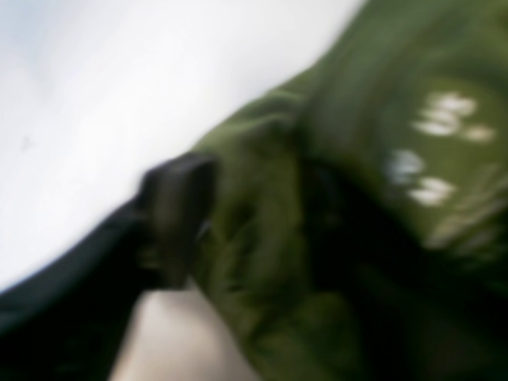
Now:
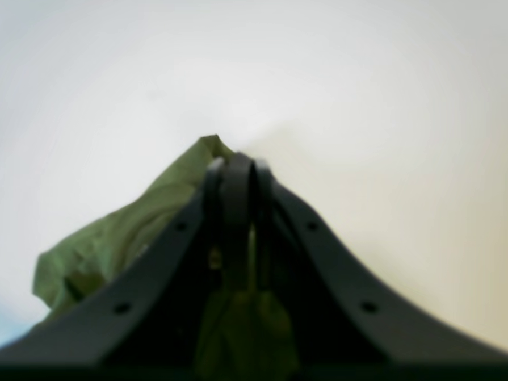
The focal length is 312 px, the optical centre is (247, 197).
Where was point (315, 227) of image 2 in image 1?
on the gripper
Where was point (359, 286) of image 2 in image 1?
on the gripper
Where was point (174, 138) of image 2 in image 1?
out of view
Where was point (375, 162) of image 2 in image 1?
out of view
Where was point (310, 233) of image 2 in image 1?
on the gripper
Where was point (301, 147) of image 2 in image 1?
out of view
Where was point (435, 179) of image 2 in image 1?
out of view
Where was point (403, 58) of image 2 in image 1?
out of view
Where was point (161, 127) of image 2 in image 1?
out of view
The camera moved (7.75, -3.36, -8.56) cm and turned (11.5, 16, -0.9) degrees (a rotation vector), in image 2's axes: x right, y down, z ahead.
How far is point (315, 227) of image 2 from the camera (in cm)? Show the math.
Same point in image 1: it moves with the camera, so can't triangulate
Depth ≈ 8.4 cm
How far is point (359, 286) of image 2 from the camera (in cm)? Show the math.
Same point in image 1: it moves with the camera, so can't triangulate
Depth ≈ 6.3 cm
